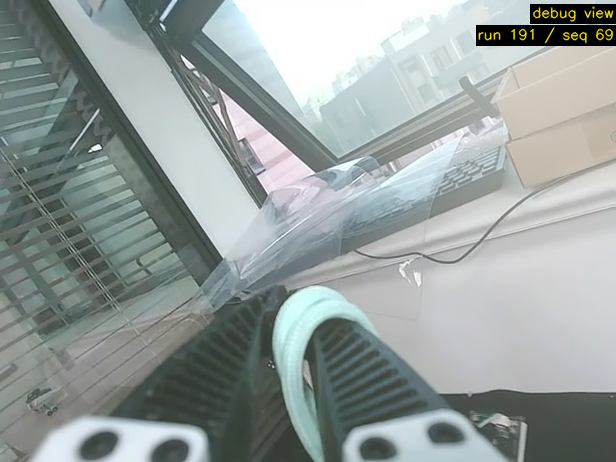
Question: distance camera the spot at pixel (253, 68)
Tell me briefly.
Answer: The depth is 823 mm.

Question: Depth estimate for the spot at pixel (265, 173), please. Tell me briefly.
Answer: Somewhere near 849 mm.

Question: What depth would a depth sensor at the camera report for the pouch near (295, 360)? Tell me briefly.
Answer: I'd say 108 mm.

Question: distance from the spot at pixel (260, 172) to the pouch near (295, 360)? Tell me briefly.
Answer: They're about 752 mm apart.

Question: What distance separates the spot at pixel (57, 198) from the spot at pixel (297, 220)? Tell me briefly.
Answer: I'd say 347 mm.

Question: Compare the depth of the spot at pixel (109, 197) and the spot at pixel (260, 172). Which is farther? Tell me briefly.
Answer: The spot at pixel (260, 172) is the more distant one.

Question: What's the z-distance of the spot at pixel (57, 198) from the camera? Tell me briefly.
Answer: It's about 626 mm away.

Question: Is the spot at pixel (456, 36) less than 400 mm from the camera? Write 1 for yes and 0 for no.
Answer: 0

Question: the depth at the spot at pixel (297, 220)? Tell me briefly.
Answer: It's about 671 mm away.

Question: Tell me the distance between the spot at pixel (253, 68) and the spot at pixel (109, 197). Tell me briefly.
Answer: Close to 356 mm.

